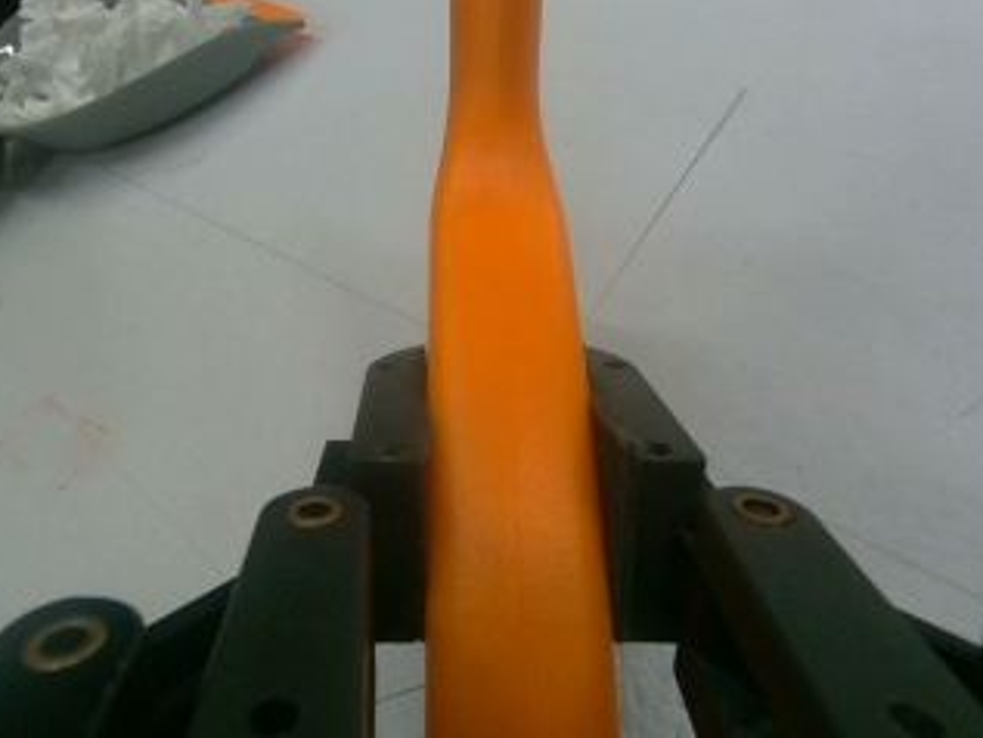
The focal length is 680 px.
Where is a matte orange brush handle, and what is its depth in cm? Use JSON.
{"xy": [516, 627], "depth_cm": 7.4}
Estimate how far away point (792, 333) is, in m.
0.17
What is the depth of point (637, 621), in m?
0.08
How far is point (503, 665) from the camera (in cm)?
7.3
